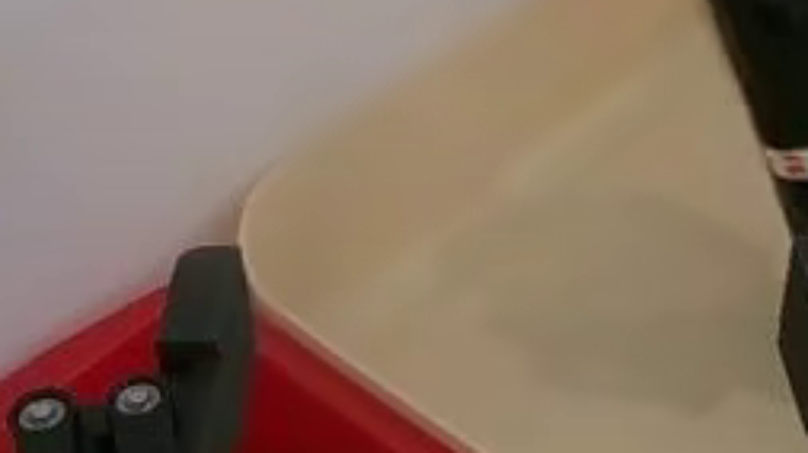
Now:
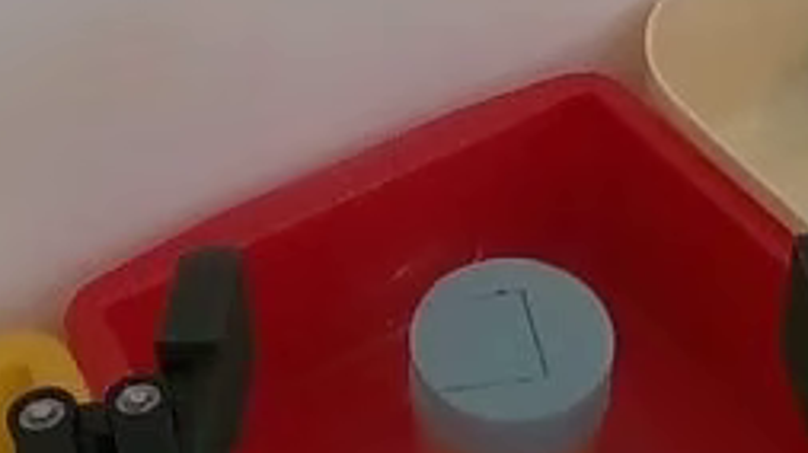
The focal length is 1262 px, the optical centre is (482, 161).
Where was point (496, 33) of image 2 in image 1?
[71, 269]
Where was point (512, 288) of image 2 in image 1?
out of view
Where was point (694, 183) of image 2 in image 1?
[296, 384]
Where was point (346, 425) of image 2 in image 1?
out of view
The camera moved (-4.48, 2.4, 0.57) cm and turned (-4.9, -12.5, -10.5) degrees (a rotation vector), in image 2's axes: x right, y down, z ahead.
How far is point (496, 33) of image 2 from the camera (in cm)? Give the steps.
Match in image 1: (71, 269)
Lens distortion: small
Corrected for the turn = (71, 269) rotated by (4.9, 12.5, 10.5) degrees = (356, 110)
Disparity in x = 356 - 496 = -140 px
Pixels from centre = 356 - 482 = -126 px
Depth = (focal length · move right - pixels from centre · move ahead) / disparity = (1262 · (-4.48) - (-126) · 0.57) / (-140) = (-5653.76 - (-71.82)) / (-140) = -5581.94 / (-140) = 39.9 cm
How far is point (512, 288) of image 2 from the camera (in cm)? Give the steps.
Match in image 1: out of view, so can't triangulate
Depth ≈ 31.8 cm
